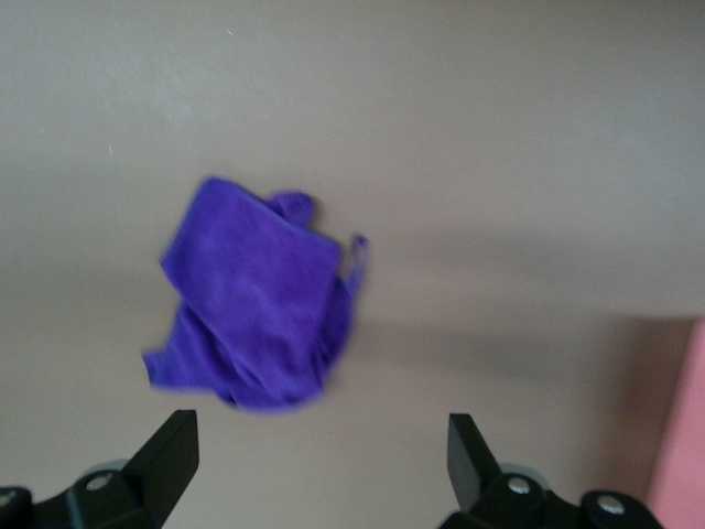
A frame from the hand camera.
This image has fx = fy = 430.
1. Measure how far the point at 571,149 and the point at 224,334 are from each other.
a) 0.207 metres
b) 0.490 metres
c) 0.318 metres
c) 0.318 metres
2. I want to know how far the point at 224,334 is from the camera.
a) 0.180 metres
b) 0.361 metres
b) 0.361 metres
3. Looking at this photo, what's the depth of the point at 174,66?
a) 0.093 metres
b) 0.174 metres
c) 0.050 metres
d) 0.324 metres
d) 0.324 metres
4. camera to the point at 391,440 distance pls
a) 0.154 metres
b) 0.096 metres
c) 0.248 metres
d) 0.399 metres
d) 0.399 metres
